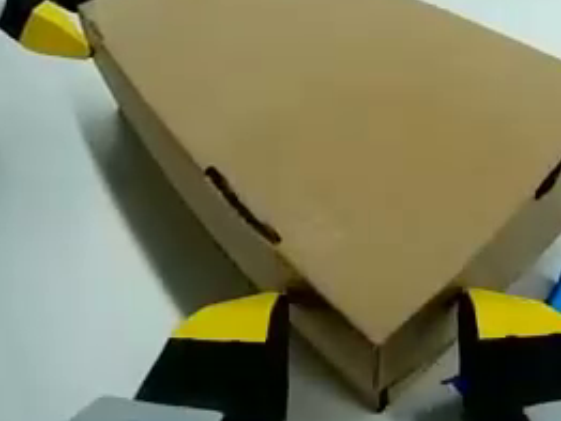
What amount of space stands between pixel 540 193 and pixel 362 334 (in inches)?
2.84

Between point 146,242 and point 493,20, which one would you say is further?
point 493,20

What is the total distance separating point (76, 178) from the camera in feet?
0.961

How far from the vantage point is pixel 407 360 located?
11.9cm

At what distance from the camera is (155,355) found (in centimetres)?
20.5

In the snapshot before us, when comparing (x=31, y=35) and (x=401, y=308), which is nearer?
(x=401, y=308)

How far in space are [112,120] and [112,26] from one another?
0.364 ft

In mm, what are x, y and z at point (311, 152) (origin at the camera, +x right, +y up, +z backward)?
(10, 19, -146)

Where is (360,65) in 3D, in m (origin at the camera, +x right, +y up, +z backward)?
(0.032, 0.060, -0.176)

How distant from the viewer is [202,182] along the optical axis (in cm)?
15.4

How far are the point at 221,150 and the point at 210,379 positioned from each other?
8.6 cm

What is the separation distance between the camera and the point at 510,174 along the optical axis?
127 mm

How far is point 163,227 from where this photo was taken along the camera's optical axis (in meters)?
0.256

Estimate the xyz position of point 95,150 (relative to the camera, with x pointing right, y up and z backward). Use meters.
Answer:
(-0.136, 0.036, -0.309)

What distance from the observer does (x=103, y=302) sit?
227mm

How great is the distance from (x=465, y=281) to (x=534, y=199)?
37 millimetres

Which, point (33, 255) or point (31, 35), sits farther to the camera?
point (33, 255)

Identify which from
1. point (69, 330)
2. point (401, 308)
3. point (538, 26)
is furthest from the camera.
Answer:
point (538, 26)

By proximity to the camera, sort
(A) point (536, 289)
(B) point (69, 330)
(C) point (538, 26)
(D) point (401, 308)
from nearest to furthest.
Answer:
(D) point (401, 308) < (A) point (536, 289) < (B) point (69, 330) < (C) point (538, 26)

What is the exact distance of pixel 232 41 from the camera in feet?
0.665

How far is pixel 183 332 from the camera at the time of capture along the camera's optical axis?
100 mm

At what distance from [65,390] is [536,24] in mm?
470

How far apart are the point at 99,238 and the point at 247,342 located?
189 millimetres
